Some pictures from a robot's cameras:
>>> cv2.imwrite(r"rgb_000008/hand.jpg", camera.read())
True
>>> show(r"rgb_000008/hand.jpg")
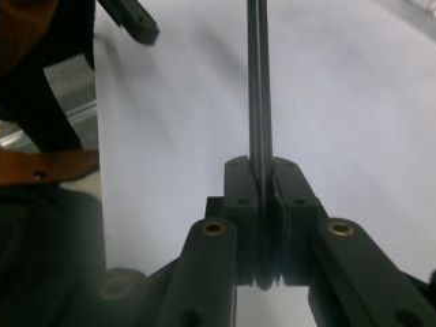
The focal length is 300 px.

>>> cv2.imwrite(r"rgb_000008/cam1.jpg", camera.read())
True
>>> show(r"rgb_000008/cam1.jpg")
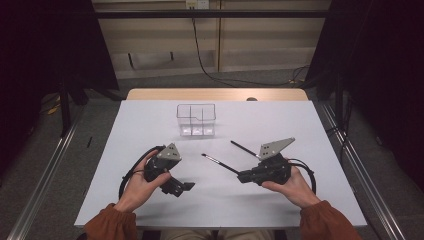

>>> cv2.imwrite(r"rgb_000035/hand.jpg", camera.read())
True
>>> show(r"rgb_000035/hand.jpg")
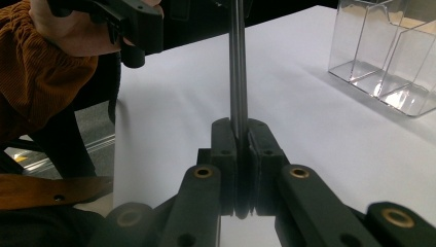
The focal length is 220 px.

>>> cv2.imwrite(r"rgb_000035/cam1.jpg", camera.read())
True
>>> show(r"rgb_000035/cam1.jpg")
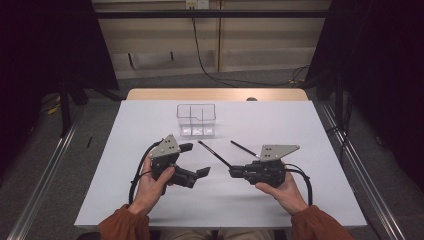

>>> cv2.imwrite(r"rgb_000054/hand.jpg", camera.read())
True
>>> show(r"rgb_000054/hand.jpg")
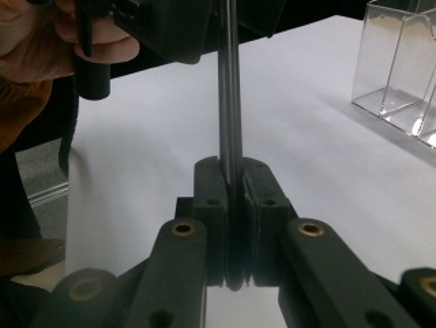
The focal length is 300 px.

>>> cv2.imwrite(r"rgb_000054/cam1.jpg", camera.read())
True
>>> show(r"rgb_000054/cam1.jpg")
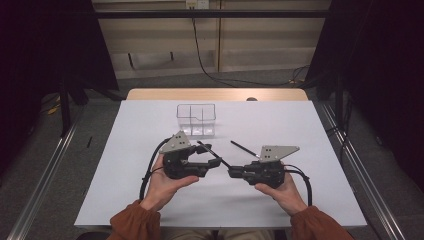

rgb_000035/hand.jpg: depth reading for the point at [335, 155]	21.6 cm
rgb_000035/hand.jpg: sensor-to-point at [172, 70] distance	41.3 cm
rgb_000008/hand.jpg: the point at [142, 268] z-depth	18.8 cm
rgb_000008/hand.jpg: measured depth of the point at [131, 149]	24.8 cm
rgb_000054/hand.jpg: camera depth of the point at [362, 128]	29.5 cm
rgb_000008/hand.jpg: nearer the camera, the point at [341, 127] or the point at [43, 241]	the point at [341, 127]
